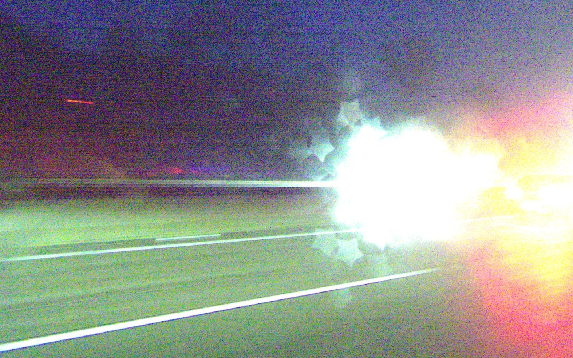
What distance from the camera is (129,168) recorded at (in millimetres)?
32745

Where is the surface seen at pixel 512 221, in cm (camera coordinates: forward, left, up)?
(1032, -665, -121)

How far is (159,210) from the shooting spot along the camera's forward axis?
8.89 metres

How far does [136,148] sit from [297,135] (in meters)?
18.5

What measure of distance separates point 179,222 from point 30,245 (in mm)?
2959

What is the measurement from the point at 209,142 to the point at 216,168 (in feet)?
9.03

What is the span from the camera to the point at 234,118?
148ft

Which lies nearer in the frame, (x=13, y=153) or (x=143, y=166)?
(x=13, y=153)

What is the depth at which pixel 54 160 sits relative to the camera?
3007 cm

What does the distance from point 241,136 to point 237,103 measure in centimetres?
469

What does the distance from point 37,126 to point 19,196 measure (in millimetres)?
25546

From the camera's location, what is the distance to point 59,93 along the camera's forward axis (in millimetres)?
33605

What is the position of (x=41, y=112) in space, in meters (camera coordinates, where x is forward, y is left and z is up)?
(29.34, 19.49, 5.11)

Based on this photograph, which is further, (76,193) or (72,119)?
(72,119)

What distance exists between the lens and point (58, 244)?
25.1 feet

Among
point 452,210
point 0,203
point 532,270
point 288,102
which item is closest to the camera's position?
point 532,270

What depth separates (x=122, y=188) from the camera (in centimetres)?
1055

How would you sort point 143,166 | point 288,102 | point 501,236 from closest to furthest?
1. point 501,236
2. point 143,166
3. point 288,102

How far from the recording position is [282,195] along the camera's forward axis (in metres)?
10.5

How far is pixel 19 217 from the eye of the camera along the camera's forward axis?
25.0ft

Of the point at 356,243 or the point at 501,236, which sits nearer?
the point at 356,243

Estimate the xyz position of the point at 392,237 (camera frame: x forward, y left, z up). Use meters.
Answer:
(8.48, -2.53, -1.34)

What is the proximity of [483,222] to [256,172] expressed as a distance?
104 feet
